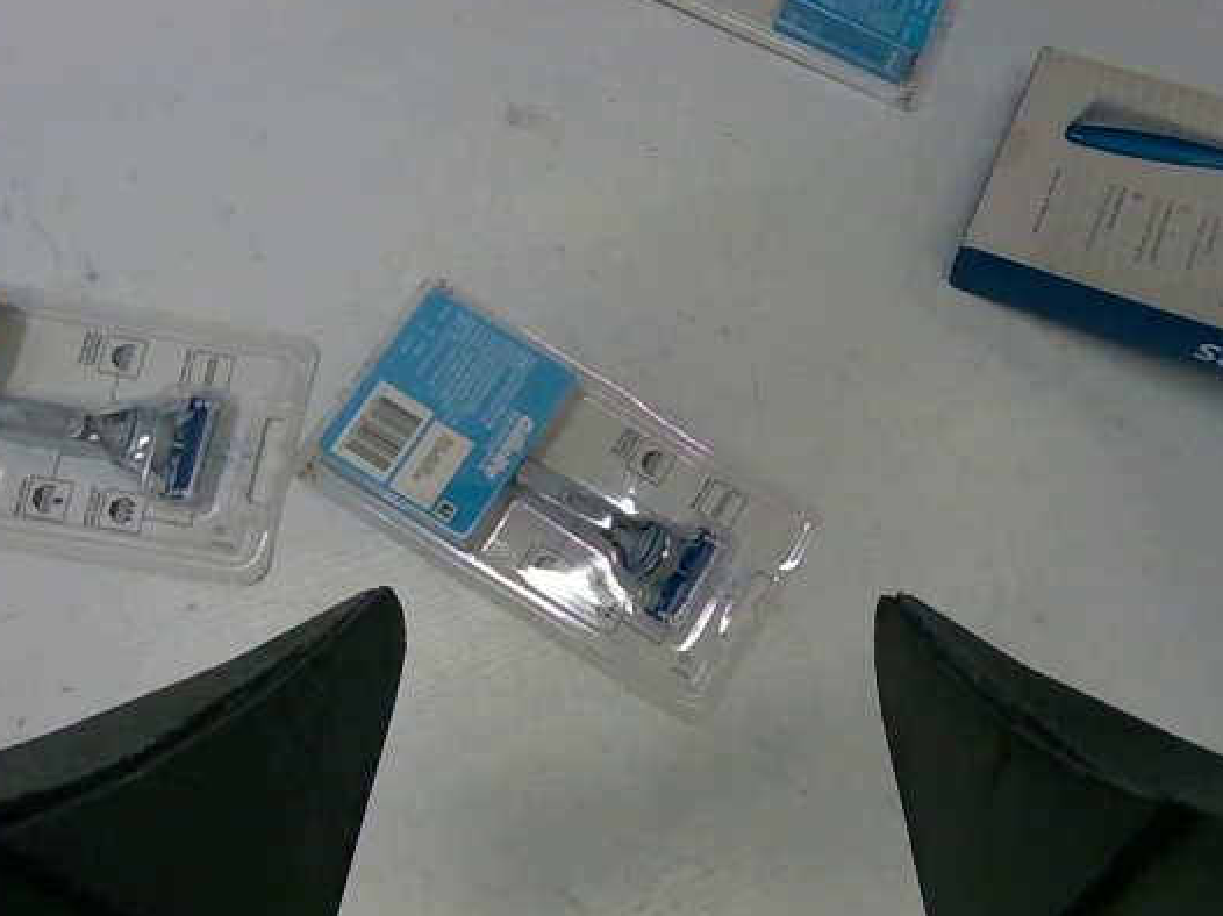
### If x-coordinates increased from the right edge toward the left edge, would the handle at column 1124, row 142 have a lower x-coordinate than the barcode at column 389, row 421?
[a] yes
[b] no
a

### Nudge the handle a little leftward in the picture: are the barcode and the handle then closer together or further apart?
[a] closer together
[b] further apart
a

### If the barcode were used as a stand-in for the size of the blister pack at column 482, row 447, would that overestimate or underestimate the size of the blister pack?
[a] underestimate
[b] overestimate
a

### If y coordinates were measured upward from the bottom edge of the photo, which of the blister pack or the handle would have the smaller y?
[a] the handle
[b] the blister pack
b

### If the blister pack and the barcode were each packed in a box cut exactly to size, which box would the blister pack go into, the bigger box or the smaller box?
[a] the bigger box
[b] the smaller box
a

